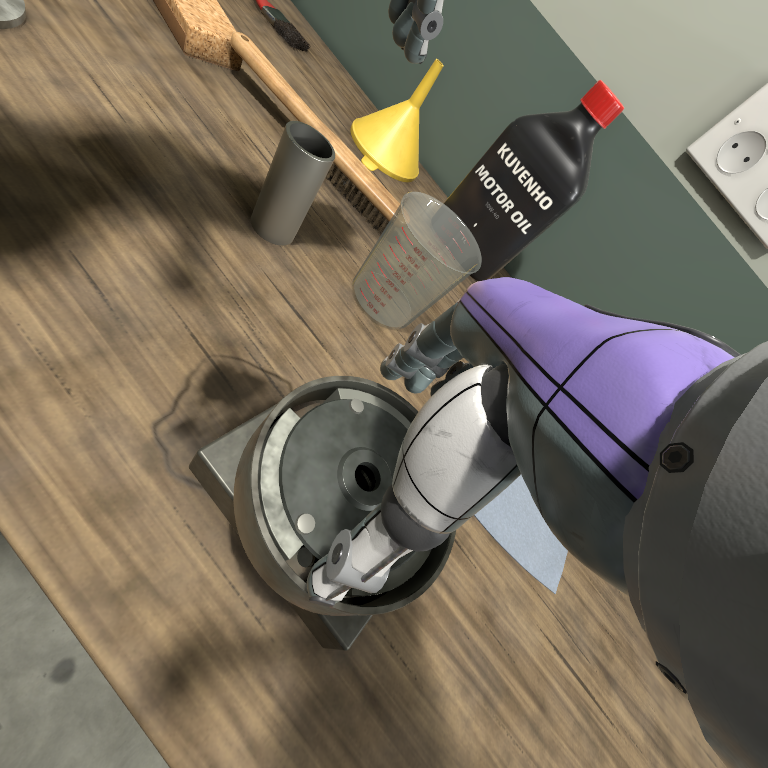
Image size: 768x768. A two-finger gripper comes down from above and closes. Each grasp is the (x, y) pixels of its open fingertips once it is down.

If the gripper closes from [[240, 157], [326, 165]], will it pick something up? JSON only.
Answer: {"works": true}

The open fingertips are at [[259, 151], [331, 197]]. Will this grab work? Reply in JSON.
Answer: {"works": true}

